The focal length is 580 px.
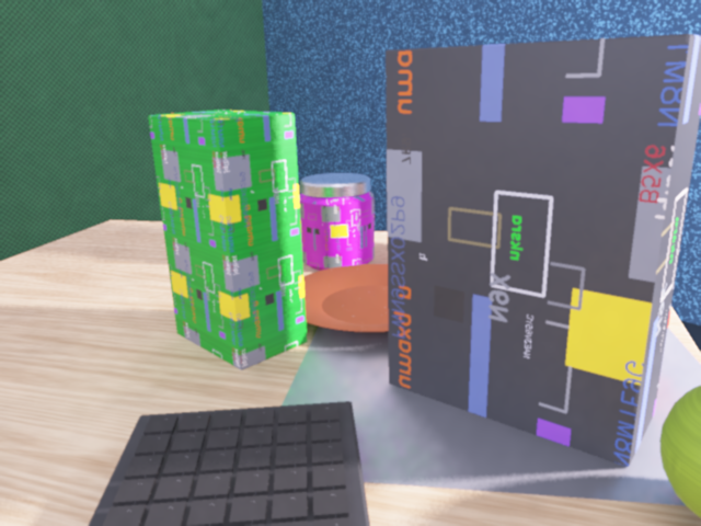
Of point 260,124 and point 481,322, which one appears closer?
point 481,322

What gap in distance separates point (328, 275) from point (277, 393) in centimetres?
20.8

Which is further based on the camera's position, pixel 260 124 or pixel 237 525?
pixel 260 124

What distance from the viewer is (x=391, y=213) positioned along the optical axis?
367 millimetres

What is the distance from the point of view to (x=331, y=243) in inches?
24.63

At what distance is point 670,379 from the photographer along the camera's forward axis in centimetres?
40.3

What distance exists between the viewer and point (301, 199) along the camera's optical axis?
0.633 meters

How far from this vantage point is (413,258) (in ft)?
1.201

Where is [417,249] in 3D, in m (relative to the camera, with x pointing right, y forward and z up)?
(0.042, 0.362, 0.008)

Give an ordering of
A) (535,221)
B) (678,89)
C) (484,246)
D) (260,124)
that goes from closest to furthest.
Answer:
1. (678,89)
2. (535,221)
3. (484,246)
4. (260,124)

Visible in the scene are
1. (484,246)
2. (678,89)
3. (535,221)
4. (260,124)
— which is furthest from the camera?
(260,124)

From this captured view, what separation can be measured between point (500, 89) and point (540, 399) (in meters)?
0.175

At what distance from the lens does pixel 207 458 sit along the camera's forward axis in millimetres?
307

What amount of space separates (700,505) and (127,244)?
692 mm

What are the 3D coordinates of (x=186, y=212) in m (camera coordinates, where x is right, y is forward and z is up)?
(-0.122, 0.434, 0.038)

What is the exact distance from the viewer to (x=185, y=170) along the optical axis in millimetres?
420

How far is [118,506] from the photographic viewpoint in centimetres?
27.5

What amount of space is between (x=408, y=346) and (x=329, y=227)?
10.14 inches

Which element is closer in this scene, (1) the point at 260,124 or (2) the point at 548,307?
(2) the point at 548,307

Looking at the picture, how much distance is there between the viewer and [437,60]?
321 millimetres

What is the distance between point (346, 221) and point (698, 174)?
241.9 cm

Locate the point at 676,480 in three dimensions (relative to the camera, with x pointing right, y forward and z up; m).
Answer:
(0.149, 0.267, -0.099)

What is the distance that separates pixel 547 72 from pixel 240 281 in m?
0.241
